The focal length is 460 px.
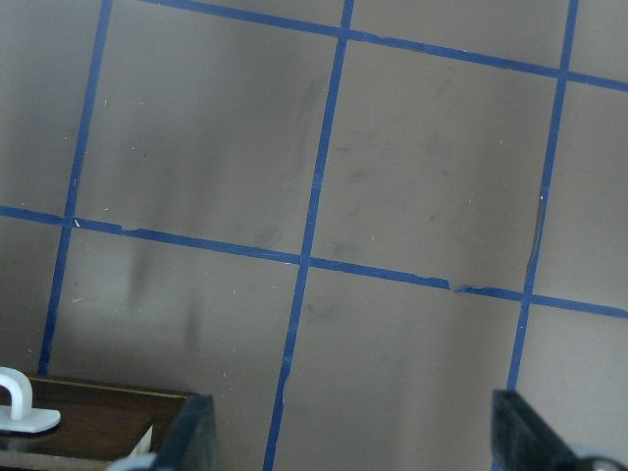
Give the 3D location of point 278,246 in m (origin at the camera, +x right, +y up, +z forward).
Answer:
(-0.038, -0.010, 0.472)

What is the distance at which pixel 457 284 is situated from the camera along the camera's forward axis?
18.88 inches

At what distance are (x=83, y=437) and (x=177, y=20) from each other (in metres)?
0.393

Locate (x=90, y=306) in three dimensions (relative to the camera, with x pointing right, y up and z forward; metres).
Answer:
(-0.229, -0.071, 0.465)

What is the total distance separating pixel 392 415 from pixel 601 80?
419 mm

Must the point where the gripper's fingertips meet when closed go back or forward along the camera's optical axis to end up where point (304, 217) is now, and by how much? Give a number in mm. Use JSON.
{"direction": "forward", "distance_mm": 312}

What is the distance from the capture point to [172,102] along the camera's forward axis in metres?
0.464

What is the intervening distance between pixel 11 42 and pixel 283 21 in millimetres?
276

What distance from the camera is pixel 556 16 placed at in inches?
18.84

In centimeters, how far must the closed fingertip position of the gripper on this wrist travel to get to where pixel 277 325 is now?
31.8

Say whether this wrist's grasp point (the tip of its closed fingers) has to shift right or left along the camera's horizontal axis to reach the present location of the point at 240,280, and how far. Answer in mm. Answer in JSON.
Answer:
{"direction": "left", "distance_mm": 89}

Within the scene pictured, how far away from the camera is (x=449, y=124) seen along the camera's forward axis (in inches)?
18.75

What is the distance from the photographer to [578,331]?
485 mm

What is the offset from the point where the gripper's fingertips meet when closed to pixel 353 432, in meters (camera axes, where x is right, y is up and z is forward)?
(0.028, -0.147, 0.317)

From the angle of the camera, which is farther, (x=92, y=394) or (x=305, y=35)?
(x=305, y=35)

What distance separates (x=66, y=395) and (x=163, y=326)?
10.5 centimetres

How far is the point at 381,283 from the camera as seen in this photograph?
47.6cm

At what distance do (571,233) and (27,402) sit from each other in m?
0.525

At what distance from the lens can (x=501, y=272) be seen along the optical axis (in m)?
0.481

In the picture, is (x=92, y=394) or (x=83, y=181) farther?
(x=83, y=181)

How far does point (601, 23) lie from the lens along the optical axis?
48.1 cm

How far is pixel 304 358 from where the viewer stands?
1.556ft

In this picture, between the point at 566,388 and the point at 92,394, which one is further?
the point at 566,388

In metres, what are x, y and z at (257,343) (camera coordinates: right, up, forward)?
(-0.060, -0.111, 0.472)

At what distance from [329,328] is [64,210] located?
0.296 metres
